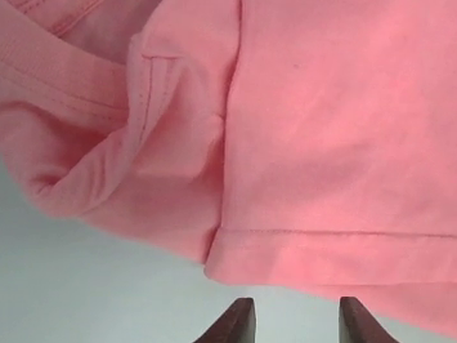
Q: can u tell if the sleeve hem at x=361, y=246 is left or right of gripper
A: Right
